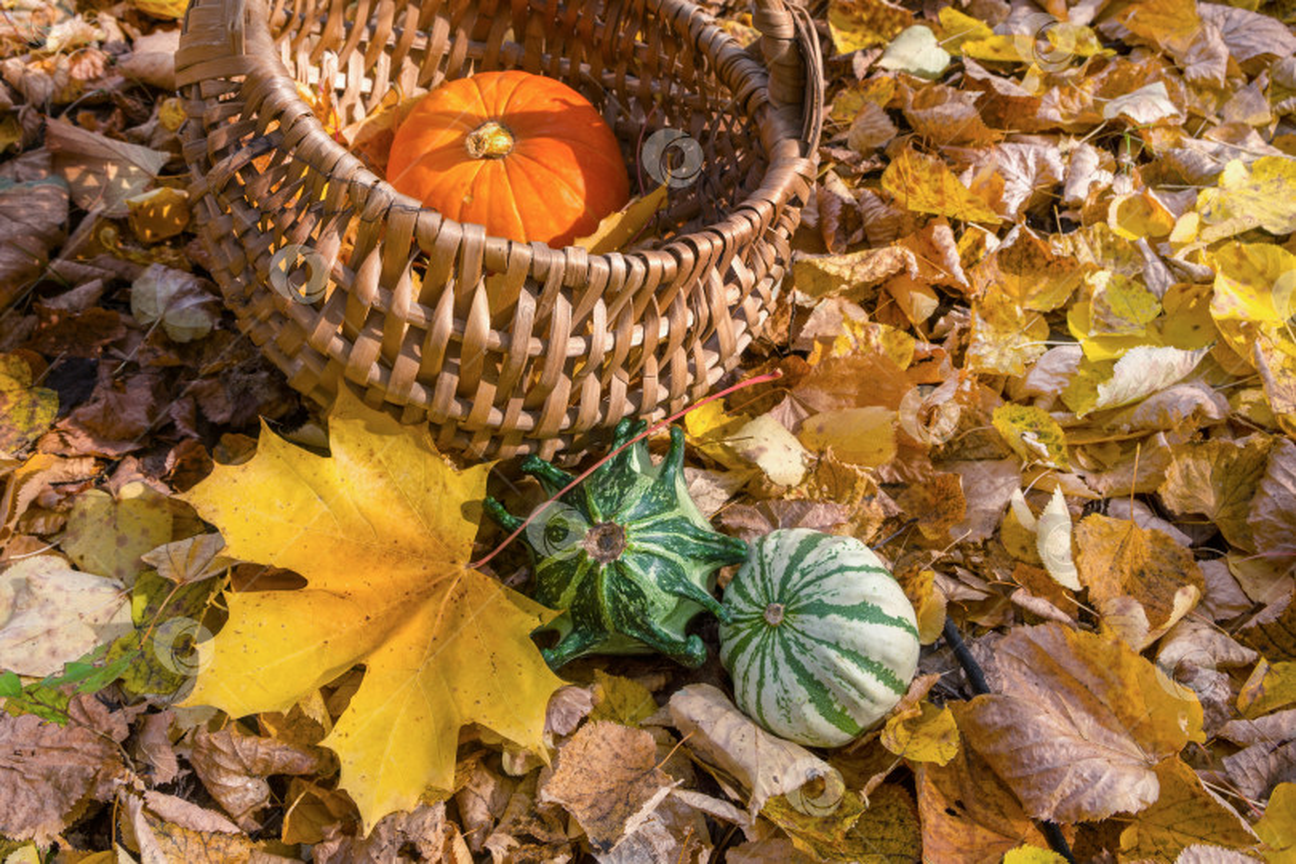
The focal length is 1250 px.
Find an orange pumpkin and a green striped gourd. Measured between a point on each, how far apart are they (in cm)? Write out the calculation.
Orange pumpkin: at (512, 159), depth ≈ 56.5 cm
Green striped gourd: at (623, 554), depth ≈ 46.9 cm
Gap in the image plane ≈ 17.7 cm
Depth gap = 56.5 − 46.9 = 9.6 cm
Distance = √(gap in the image plane² + depth gap²) = √(17.7² + 9.6²) = 20.1 cm
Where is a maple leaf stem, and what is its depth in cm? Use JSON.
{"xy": [616, 450], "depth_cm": 49.6}
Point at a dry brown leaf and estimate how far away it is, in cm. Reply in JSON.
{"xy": [1077, 724], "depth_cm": 46.2}
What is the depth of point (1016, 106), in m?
0.68
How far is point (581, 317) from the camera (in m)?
0.47
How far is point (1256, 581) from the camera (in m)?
0.52
